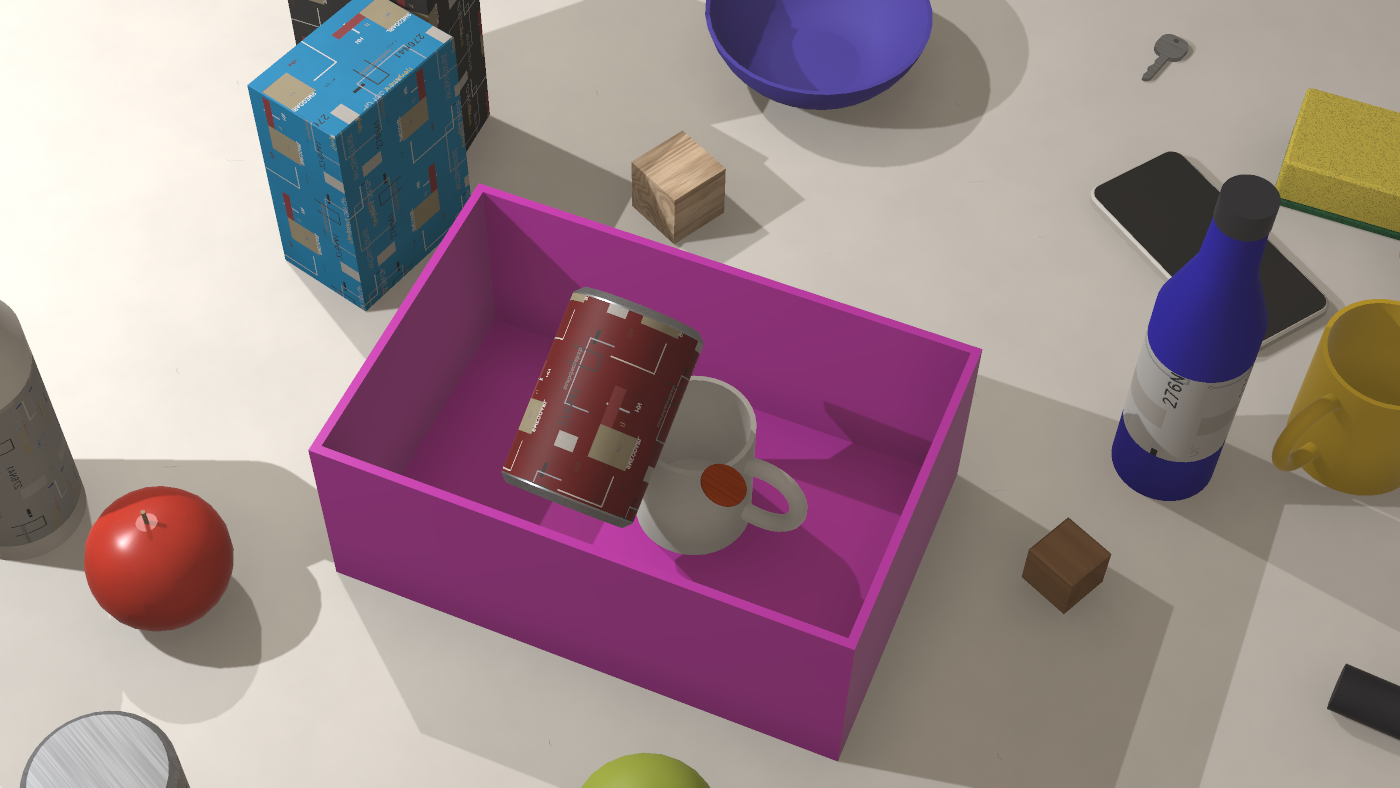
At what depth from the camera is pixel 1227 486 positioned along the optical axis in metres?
1.245

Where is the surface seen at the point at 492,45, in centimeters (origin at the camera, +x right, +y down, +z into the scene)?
(-14.0, -23.5, 144.8)

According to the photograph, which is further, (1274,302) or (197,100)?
(197,100)

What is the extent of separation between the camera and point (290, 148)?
1227mm

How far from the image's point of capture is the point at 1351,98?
143.1 centimetres

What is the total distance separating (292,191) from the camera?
1.263 m

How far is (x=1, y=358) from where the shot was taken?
1086 millimetres

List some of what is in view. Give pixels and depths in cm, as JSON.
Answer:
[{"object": "mug", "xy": [1341, 417], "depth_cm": 120.0}, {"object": "bottle", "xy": [1199, 351], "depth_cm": 112.7}]

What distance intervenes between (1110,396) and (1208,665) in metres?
0.185

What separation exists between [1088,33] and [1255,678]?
19.63 inches

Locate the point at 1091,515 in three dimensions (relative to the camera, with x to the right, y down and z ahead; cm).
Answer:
(22.5, 7.0, 123.2)

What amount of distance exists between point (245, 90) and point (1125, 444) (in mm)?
622

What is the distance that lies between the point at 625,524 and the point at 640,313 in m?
0.111

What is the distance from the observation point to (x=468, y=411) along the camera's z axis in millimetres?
1264

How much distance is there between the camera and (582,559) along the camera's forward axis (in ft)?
3.538

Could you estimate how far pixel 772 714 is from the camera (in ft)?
3.693

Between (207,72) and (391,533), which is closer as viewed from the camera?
(391,533)

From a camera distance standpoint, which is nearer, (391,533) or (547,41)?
(391,533)
